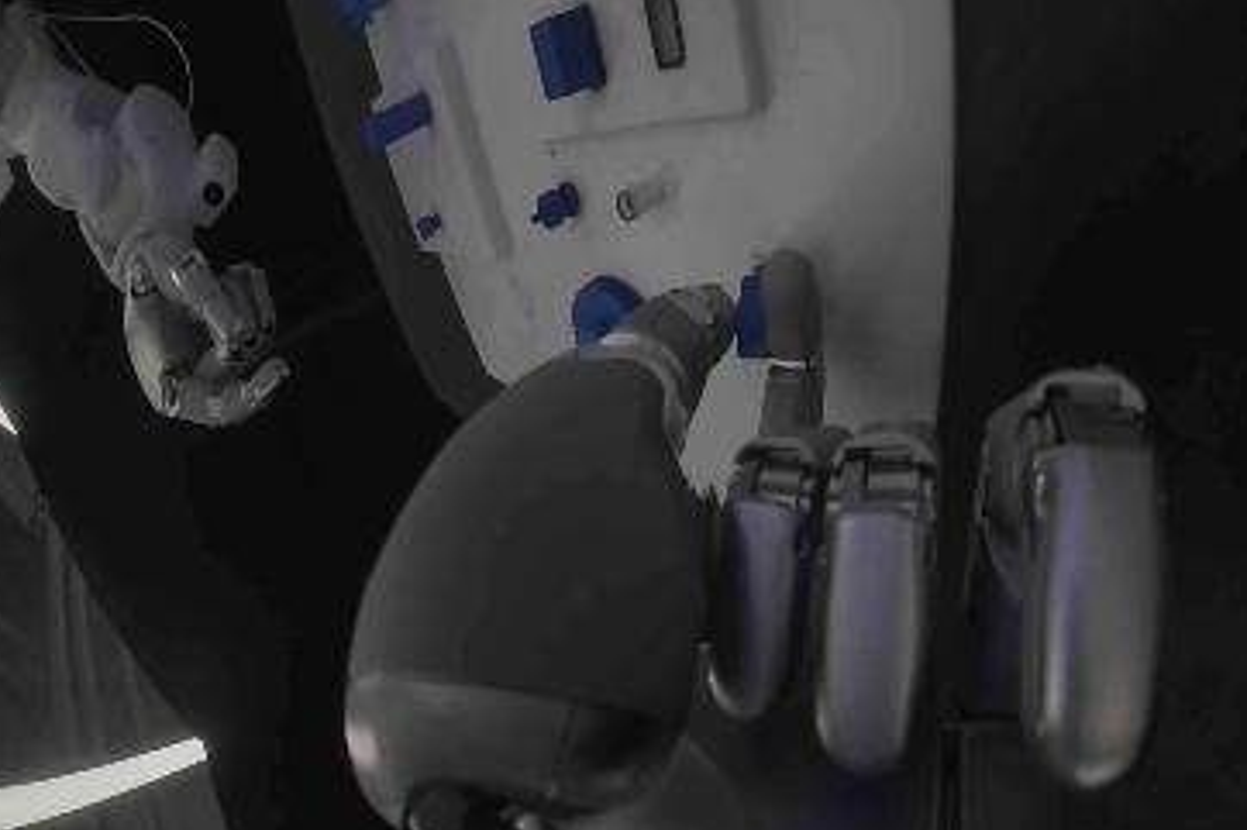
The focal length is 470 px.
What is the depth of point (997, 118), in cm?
9.0
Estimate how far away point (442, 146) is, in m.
0.241
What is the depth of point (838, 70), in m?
0.105
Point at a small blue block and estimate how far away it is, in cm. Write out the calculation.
Location: (566, 49)
Edge pixels: (559, 16), (576, 90)
Span in the image = √((576 − 559)² + (90 − 16)²) = 76 px
Physical span ≈ 2.1 cm
Distance from the camera = focal length × physical span / span in the image = 470 × 2.1 / 76 = 13.0 cm
